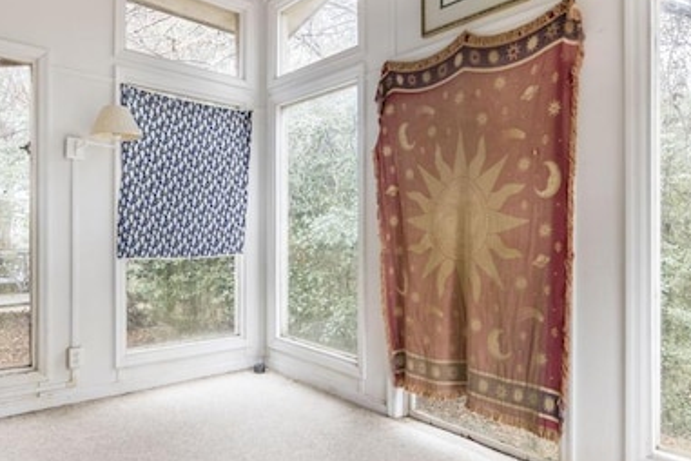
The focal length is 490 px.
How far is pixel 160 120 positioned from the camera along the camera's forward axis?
3498 millimetres

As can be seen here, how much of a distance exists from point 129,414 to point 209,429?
1.92ft

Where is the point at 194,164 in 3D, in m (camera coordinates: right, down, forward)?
(-1.15, -0.51, 3.68)

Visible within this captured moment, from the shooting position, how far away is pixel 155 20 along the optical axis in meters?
3.53

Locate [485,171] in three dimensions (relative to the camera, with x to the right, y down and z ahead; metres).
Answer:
(0.70, -0.30, 2.56)

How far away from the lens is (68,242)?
123 inches

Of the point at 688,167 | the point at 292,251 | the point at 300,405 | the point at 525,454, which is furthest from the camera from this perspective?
the point at 292,251

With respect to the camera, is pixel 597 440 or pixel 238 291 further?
pixel 238 291

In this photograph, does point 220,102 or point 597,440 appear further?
point 220,102

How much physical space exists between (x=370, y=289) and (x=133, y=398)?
179 cm

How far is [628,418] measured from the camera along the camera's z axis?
2163 millimetres

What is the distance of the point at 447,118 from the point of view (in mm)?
2726

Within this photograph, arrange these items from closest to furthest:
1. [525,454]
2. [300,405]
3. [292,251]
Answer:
[525,454]
[300,405]
[292,251]

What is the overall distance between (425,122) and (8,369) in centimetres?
295

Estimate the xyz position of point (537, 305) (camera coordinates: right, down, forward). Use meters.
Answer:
(0.88, 0.35, 2.38)

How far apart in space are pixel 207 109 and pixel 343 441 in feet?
8.35

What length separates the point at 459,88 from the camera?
8.76ft

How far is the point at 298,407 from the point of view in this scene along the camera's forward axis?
326 cm

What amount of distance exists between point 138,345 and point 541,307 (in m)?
2.69

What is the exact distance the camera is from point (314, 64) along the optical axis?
3557 mm

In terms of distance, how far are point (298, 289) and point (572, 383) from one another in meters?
2.12

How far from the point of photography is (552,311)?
232 cm

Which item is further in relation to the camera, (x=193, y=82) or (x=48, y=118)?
(x=193, y=82)
